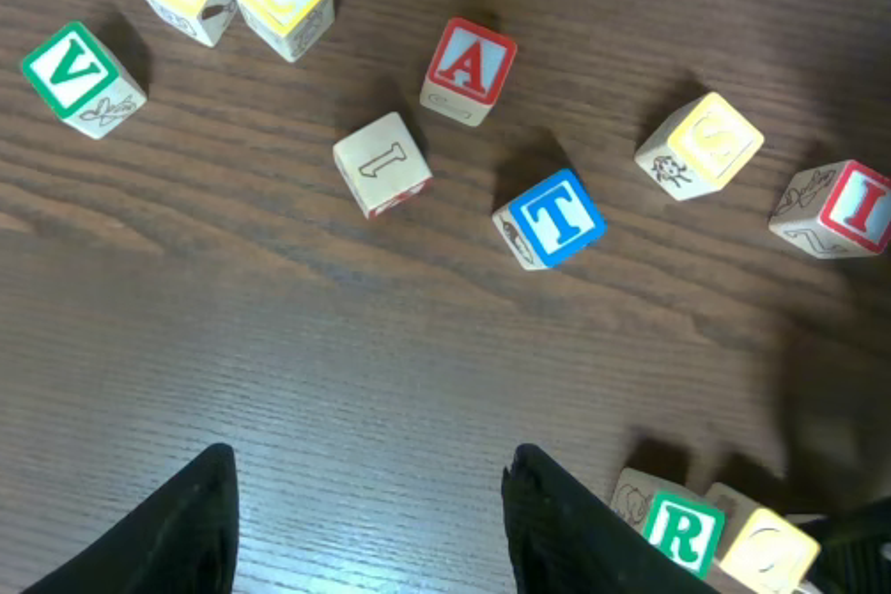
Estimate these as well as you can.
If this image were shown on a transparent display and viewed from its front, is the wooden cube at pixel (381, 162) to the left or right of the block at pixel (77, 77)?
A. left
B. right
B.
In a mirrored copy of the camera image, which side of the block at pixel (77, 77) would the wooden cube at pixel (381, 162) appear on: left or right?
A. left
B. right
A.
